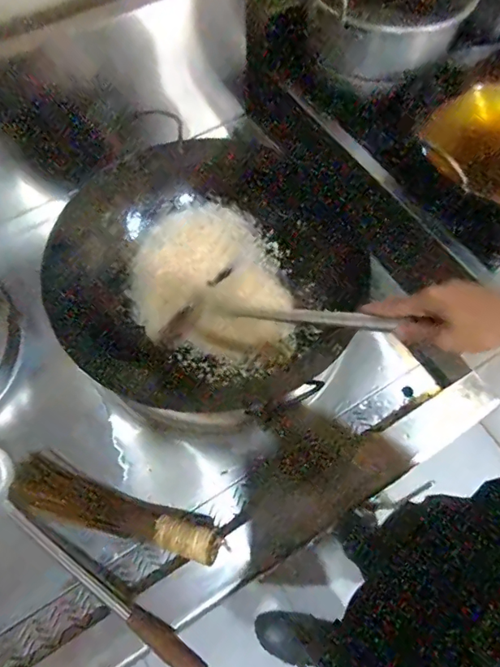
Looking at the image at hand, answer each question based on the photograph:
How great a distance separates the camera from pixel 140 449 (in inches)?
41.93

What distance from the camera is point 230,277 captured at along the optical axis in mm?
835

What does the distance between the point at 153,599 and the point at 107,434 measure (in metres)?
0.460

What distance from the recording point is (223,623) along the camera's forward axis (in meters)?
1.331

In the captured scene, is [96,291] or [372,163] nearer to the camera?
[96,291]

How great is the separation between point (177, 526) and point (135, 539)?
9.9 cm

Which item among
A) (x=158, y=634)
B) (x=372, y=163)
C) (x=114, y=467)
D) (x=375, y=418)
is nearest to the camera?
(x=158, y=634)

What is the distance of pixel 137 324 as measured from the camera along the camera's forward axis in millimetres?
765

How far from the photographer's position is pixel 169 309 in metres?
0.798

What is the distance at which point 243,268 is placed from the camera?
83.6 cm

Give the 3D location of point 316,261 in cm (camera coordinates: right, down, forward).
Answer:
(11.6, -12.5, 83.6)

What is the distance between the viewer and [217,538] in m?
0.672

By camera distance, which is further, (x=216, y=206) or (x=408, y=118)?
(x=408, y=118)

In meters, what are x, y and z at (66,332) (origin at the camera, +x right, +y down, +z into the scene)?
(-0.275, -0.002, 0.719)

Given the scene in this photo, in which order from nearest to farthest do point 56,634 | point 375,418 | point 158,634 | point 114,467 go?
point 158,634 < point 56,634 < point 375,418 < point 114,467

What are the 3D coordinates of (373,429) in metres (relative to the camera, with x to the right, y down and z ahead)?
(0.205, 0.160, 0.794)

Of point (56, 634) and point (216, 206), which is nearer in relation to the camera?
point (56, 634)

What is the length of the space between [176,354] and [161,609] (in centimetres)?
35.4

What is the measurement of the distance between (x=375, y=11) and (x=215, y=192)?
0.466 m

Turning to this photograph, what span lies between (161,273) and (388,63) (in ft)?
1.888

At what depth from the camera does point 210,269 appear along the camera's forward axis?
2.739ft

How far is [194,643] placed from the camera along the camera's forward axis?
4.251 ft

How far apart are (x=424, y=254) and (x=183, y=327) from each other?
42.5 centimetres
